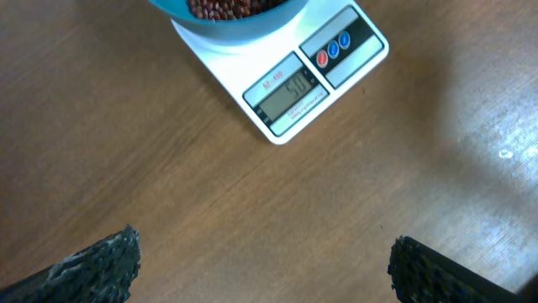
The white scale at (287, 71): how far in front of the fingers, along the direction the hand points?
20.1 centimeters

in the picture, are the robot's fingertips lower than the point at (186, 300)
No

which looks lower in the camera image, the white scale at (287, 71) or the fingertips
The fingertips

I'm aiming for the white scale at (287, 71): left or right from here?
Right

